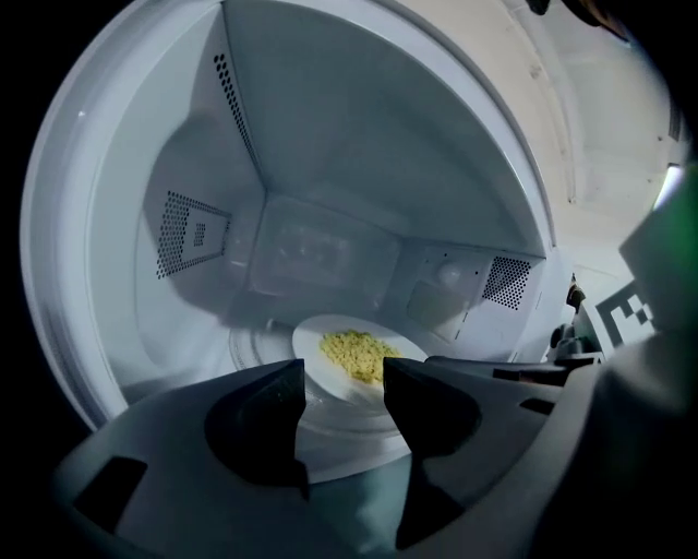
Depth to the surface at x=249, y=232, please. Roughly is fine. 22 centimeters, roughly.
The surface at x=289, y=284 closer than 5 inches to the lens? no
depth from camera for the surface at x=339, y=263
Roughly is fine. Maybe 32 centimeters.
